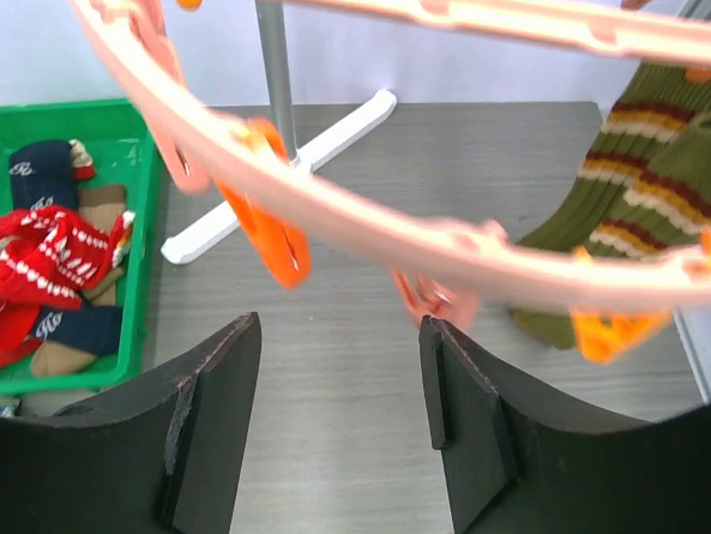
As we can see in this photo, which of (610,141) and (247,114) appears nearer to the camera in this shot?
(610,141)

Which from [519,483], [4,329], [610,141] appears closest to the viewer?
[519,483]

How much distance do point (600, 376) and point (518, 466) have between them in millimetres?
504

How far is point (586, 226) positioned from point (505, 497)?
1.242 feet

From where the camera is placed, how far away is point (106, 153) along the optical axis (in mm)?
628

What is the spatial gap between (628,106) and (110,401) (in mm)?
357

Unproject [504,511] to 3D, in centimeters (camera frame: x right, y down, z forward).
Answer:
(2.5, 4.0, 7.7)

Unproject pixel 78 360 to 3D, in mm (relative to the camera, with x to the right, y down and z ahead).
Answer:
(-286, 96, 475)

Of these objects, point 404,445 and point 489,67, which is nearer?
point 404,445

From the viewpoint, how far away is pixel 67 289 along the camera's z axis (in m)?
0.46

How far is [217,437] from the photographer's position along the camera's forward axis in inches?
4.00

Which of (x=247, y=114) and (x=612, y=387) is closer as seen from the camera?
(x=612, y=387)

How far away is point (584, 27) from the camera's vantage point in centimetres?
16.4

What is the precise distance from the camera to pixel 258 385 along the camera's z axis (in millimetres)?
493

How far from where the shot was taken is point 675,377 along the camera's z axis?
1.662ft

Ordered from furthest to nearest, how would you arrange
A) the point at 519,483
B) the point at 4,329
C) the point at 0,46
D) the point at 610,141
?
the point at 0,46 → the point at 4,329 → the point at 610,141 → the point at 519,483

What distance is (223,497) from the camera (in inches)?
4.22

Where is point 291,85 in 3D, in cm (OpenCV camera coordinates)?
(-8.8, -25.1, 65.1)

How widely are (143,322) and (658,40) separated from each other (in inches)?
19.89

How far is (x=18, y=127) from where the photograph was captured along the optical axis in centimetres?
60.3

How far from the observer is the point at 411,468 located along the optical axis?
1.506 ft

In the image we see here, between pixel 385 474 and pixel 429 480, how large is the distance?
0.143 feet

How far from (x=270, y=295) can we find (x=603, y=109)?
0.56 m
